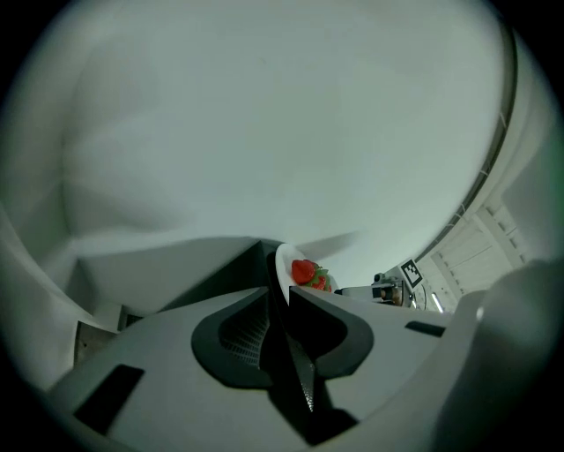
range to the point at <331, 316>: 60 millimetres
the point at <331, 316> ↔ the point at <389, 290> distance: 244 millimetres
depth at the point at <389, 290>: 200 millimetres
